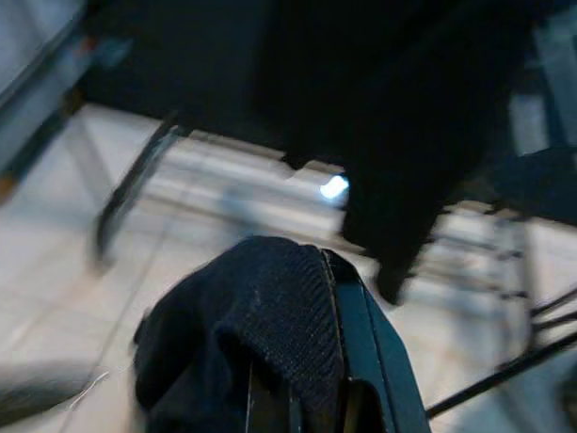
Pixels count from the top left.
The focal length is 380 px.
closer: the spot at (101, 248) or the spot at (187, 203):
The spot at (101, 248)
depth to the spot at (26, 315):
862 mm
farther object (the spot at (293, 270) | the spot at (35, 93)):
The spot at (35, 93)
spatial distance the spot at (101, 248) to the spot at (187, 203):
257 mm
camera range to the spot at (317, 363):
66 mm
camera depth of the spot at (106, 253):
894 mm
